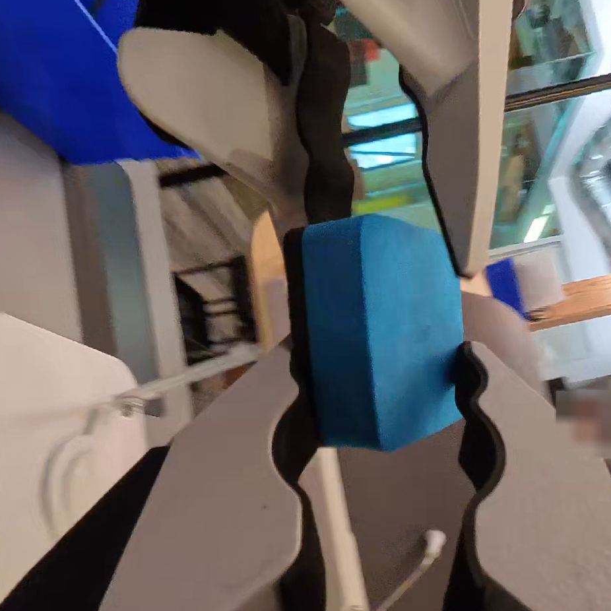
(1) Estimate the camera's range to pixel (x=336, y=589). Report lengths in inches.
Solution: 10.2 inches
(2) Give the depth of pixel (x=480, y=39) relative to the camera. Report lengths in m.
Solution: 0.111 meters
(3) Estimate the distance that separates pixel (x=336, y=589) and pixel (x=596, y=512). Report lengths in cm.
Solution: 22.5 centimeters
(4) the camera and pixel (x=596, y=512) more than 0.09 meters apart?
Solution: no
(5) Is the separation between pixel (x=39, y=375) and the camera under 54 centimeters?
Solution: yes
